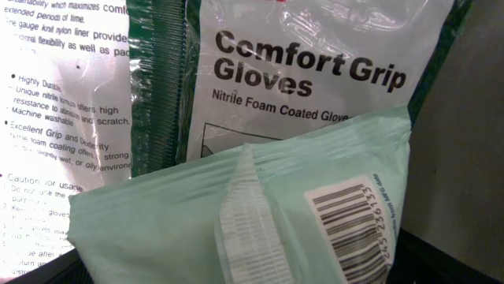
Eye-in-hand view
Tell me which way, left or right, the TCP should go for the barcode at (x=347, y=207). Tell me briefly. The barcode? right.
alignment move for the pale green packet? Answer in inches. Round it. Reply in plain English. 1 in to the left and 1 in up, then it's aligned.
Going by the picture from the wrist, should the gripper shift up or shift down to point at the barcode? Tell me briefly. Shift up, then it points at the barcode.
